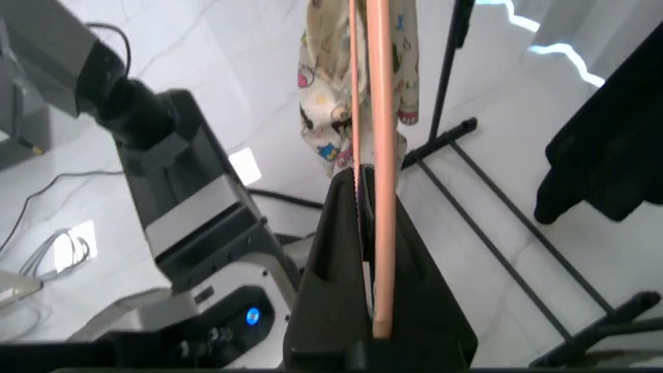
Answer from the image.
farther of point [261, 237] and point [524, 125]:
point [524, 125]
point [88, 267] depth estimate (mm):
1193
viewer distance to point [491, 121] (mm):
1244
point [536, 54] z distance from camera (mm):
1343
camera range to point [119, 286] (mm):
1135
